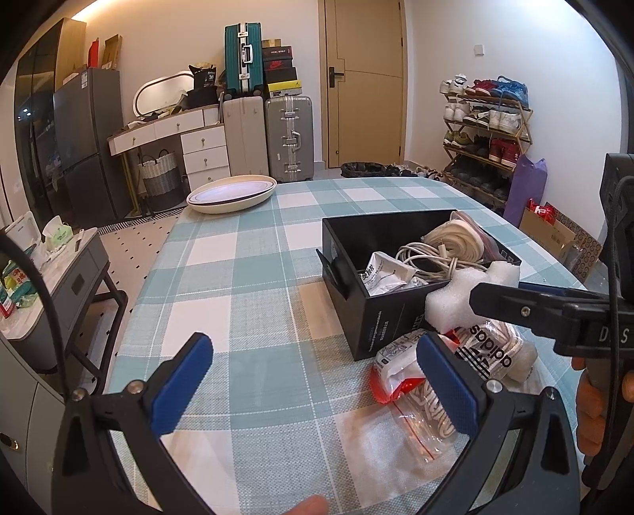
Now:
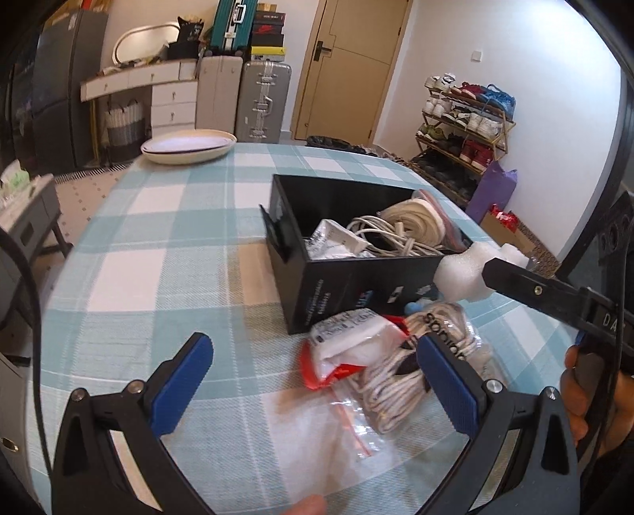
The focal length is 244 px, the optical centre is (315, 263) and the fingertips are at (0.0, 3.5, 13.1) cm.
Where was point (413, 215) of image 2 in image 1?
[453, 235]
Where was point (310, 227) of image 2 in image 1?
[362, 262]
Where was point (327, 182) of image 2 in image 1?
[371, 218]
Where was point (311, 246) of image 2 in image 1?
[365, 279]
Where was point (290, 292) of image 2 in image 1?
[353, 324]
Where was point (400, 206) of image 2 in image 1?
[440, 229]
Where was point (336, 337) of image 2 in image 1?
[397, 357]
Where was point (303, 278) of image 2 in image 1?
[365, 312]
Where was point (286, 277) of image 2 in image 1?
[348, 311]
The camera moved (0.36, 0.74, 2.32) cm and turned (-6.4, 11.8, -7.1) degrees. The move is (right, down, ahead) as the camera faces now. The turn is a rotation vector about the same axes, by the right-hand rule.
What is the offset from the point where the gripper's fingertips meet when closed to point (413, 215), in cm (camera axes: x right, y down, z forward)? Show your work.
In image 1: (453, 235)
Lens distortion: too large to triangulate
Depth ≈ 22.4 cm
Right of the camera ≈ 9.7 cm
Down from the camera ≈ -4.8 cm
Offset = (right, down, depth) - fingertips = (9.7, -4.8, 22.4) - (0.0, 3.5, 13.1) = (9.7, -8.3, 9.3) cm
Between the fingers? no
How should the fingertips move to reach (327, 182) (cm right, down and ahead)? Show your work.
In image 1: (371, 218)
Lens distortion: too large to triangulate
Depth ≈ 22.6 cm
Right of the camera ≈ 1.1 cm
Down from the camera ≈ -7.8 cm
Offset = (right, down, depth) - fingertips = (1.1, -7.8, 22.6) - (0.0, 3.5, 13.1) = (1.1, -11.3, 9.5) cm
Between the fingers? no
